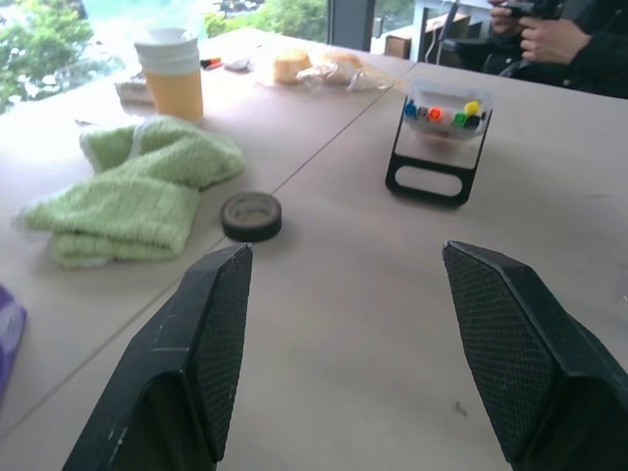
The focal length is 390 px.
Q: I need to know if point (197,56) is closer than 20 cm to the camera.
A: No
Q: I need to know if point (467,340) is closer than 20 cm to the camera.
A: Yes
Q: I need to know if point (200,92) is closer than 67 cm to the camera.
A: Yes
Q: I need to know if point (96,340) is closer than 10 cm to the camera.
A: No
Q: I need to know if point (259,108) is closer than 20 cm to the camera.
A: No
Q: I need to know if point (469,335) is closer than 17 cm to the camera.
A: Yes
